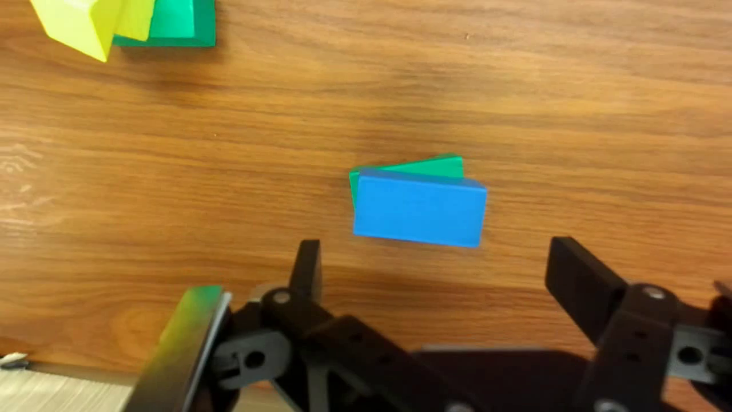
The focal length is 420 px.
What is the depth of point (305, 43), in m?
0.24
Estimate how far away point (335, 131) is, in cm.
24.8
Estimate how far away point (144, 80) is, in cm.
25.1
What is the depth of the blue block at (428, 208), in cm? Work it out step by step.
Real size: about 6.2 cm
Opposite edges: (356, 201), (483, 214)
Apparent size = sqrt((483 - 356)^2 + (214 - 201)^2) = 128 px
Depth = focal length * real size / apparent size = 420 * 6.2 / 128 = 20.3 cm
